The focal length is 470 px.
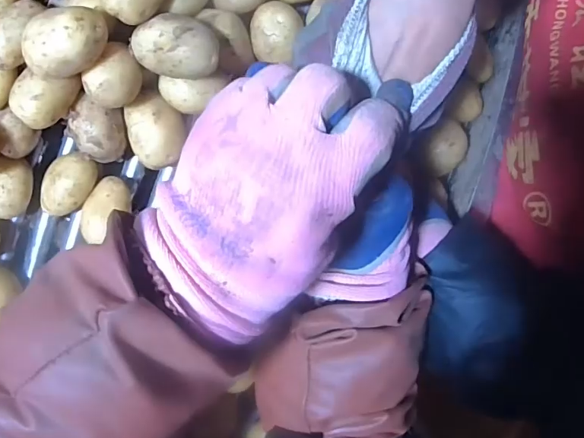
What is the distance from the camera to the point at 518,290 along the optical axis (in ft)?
0.985

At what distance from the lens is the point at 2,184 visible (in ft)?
1.091

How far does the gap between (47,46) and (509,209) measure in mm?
363

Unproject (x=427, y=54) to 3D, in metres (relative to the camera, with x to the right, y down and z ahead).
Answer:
(0.068, -0.079, 0.215)

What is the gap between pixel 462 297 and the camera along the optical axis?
0.308 m

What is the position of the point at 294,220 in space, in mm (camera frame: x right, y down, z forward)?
(1, 0, 173)

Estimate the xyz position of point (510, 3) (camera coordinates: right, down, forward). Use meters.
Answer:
(0.209, -0.192, 0.370)

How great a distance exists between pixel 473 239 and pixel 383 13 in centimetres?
21.0

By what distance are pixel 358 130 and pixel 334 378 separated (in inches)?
6.38

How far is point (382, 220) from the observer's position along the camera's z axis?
0.822 feet

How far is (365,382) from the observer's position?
0.903 feet

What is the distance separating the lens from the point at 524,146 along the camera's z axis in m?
0.318

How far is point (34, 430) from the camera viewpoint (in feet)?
0.567

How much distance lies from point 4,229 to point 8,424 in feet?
0.829

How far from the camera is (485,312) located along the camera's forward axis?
0.990 feet

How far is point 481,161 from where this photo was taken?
0.374 m
